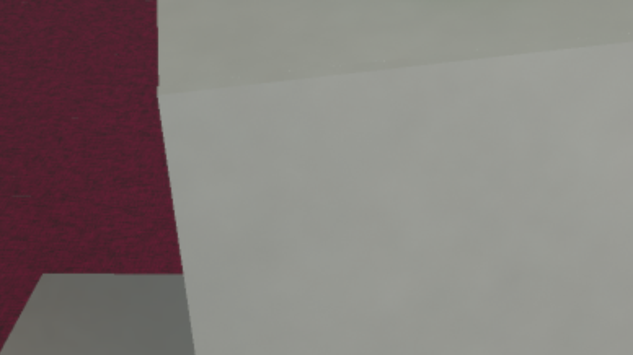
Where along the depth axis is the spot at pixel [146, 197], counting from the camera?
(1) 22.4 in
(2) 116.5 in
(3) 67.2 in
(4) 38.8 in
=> 2
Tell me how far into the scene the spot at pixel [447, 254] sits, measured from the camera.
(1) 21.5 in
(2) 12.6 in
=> 1
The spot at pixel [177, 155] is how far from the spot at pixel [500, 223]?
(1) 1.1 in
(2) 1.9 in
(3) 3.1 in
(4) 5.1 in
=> 4
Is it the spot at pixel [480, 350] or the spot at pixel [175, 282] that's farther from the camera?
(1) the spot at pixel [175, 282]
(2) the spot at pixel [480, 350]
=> 1
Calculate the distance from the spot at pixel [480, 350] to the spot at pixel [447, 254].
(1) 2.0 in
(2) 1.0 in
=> 1
